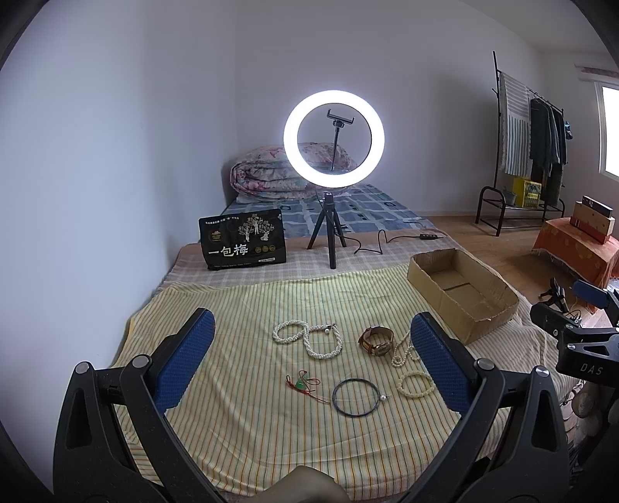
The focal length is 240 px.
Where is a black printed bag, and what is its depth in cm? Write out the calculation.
Position in the image: (243, 240)
Edges: (239, 213), (246, 266)
Size in the image = sqrt((246 - 239)**2 + (266 - 213)**2) = 53 px
Actual size ~ 14.7 cm
Depth = focal length * actual size / size in the image = 240 * 14.7 / 53 = 66.6 cm
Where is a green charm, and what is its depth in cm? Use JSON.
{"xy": [300, 383], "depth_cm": 31.9}
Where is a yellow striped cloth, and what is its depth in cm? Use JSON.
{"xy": [252, 309], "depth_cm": 47.8}
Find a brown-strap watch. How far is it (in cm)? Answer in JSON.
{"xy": [377, 341], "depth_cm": 39.1}
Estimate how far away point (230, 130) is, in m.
1.417
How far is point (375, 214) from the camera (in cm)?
107.6
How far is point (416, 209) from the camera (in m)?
1.999
